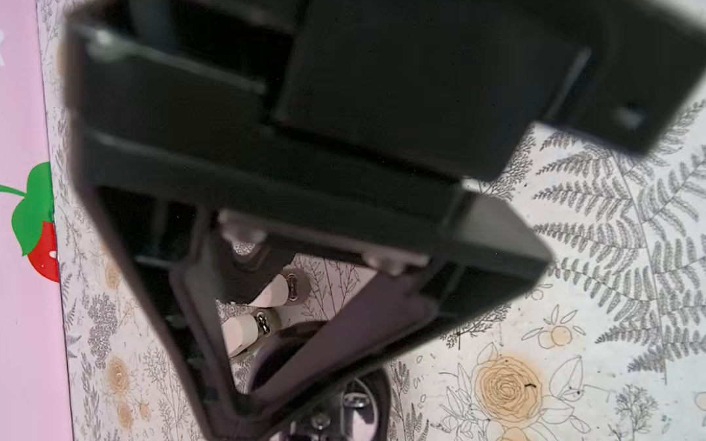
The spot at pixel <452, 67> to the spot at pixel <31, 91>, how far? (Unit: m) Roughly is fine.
Approximately 0.70 m.

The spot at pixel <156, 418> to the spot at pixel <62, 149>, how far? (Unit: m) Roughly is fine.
Approximately 0.33 m.

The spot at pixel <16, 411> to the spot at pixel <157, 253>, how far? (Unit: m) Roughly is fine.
Approximately 0.63 m.

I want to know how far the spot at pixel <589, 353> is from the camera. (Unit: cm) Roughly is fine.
Approximately 25 cm.

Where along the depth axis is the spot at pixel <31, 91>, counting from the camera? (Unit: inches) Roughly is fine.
Approximately 22 in.

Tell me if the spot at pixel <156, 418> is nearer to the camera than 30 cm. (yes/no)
No.

